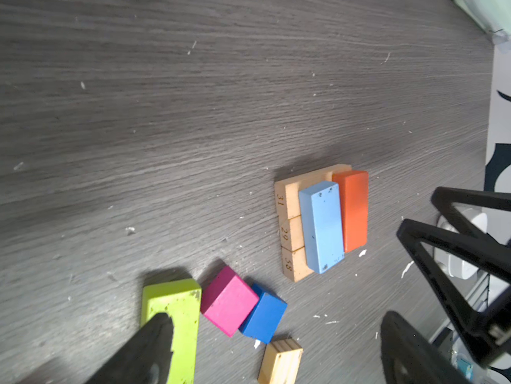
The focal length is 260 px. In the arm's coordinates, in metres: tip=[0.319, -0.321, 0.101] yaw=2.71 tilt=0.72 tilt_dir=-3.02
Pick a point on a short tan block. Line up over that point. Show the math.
Short tan block: at (283, 352)
Going straight down, the gripper lands at: (188, 255)
Gap right in the picture ≈ 0.067 m
Gap up in the picture ≈ -0.086 m
Picture right, in the arm's axes = (cos(yaw), sin(yaw)) = (cos(2.71), sin(2.71)) = (-0.908, 0.418)
Picture up, in the arm's axes = (-sin(yaw), cos(yaw)) = (-0.418, -0.908)
Move = gap right × picture right + gap up × picture up = 0.067 × (-0.908, 0.418) + (-0.086) × (-0.418, -0.908) = (-0.025, 0.106) m
New position = tip + move = (0.319, -0.321) + (-0.025, 0.106) = (0.294, -0.215) m
Length of the move = √((-0.025)² + 0.106²) = 0.109 m
Lined up before moving (within 0.02 m)? 0.109 ≥ 0.02, so no
